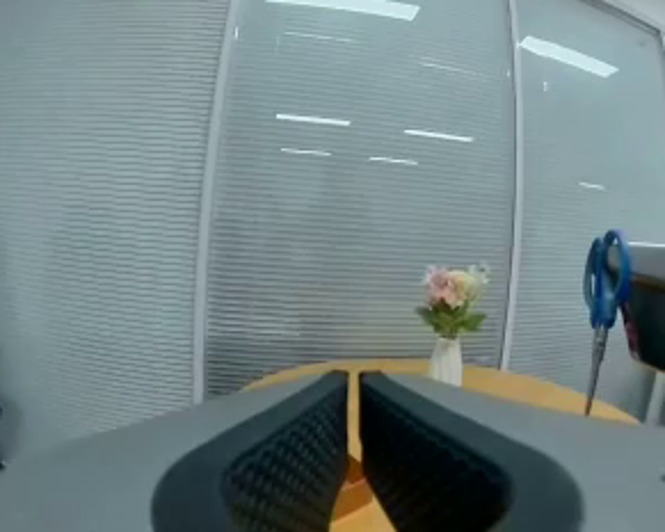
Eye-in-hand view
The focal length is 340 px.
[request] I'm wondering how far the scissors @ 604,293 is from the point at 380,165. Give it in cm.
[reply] Looks like 95.0 cm.
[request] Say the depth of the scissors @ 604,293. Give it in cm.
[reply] Somewhere near 24.2 cm.
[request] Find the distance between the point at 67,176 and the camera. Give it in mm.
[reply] It's roughly 993 mm from the lens.
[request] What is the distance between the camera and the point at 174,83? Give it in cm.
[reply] I'd estimate 99.8 cm.
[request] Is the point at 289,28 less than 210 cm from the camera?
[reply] yes
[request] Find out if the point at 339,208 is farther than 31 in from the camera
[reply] yes
